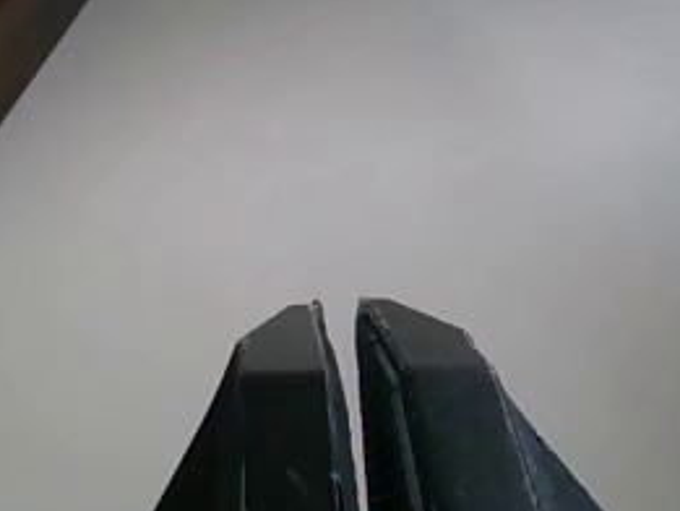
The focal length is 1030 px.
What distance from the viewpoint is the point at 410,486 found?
71 mm

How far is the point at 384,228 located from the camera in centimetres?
18.1

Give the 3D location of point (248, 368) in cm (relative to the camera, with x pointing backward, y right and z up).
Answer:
(-8.1, -0.7, -0.9)

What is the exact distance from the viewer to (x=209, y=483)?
0.070 m

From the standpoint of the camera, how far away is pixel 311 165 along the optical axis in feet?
0.637

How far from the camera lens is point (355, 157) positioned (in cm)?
19.7

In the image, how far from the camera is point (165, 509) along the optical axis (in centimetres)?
7.1

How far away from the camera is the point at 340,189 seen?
0.620 ft

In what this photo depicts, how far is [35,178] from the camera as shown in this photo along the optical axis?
0.618 ft

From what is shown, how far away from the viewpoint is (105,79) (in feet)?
0.702
